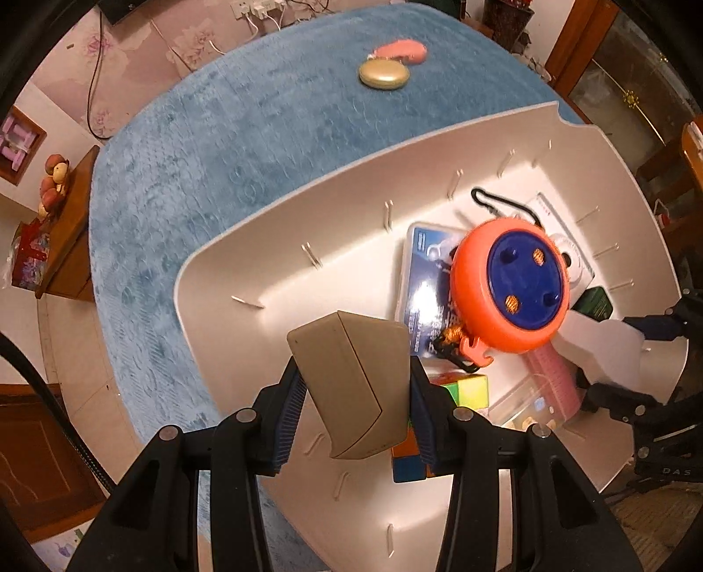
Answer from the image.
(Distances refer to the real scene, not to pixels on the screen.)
As the crow flies, pixel column 184, row 105 to pixel column 335, row 338 is 37.5 centimetres.
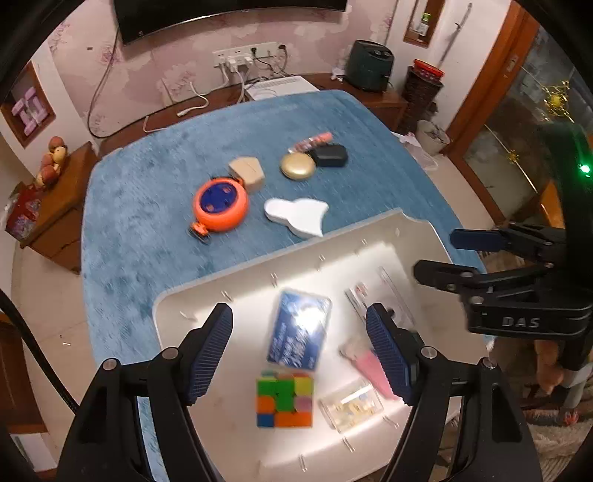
As the crow flies, pixel column 177, row 288 to pixel column 302, row 116 is 40.3 centimetres.
